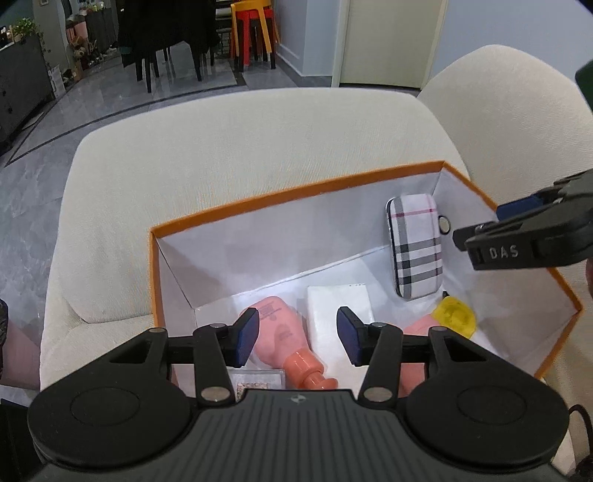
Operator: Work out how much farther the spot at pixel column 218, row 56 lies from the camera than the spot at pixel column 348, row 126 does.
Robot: Depth difference is 1520 mm.
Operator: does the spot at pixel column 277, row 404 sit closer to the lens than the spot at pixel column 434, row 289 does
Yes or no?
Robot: yes
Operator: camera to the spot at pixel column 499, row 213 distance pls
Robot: It's about 192 mm away.
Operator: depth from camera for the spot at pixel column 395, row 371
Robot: Close to 70 mm.
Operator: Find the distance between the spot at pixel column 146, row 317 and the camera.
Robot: It's roughly 265 mm from the lens.
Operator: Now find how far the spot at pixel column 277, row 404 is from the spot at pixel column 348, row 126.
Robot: About 355 mm, straight-line.
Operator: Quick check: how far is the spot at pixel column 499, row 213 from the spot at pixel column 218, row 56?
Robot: I get 2467 mm.
